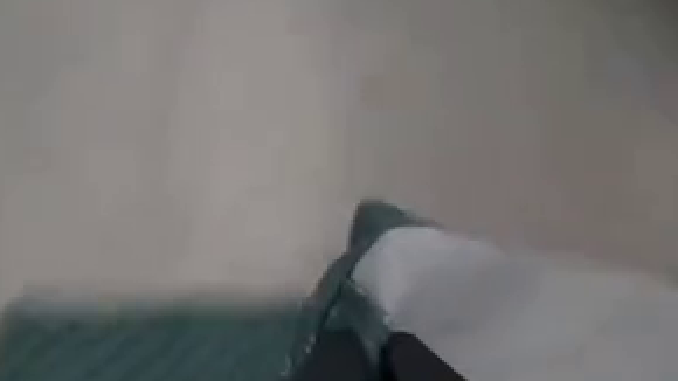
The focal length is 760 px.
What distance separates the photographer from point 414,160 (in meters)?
0.265

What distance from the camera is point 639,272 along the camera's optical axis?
9.61 inches

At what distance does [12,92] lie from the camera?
0.285 metres

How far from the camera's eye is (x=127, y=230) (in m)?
0.254

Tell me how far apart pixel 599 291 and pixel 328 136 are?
10.6cm

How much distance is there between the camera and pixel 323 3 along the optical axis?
30.3 centimetres

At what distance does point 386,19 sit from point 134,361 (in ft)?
0.522

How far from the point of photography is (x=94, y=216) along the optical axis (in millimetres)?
257

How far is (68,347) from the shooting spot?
0.232m

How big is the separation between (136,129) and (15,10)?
84 mm

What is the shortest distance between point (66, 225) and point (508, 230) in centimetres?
14.9

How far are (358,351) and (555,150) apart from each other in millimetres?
187

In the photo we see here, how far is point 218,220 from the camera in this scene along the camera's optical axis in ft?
0.841

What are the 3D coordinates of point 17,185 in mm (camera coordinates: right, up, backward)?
(-115, 2, -264)

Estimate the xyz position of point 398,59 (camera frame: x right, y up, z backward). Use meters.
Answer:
(0.021, 0.048, -0.288)

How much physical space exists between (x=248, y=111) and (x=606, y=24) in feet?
0.451

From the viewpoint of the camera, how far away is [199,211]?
10.16 inches

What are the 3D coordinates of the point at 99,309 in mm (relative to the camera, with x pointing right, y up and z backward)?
(-78, -39, -239)
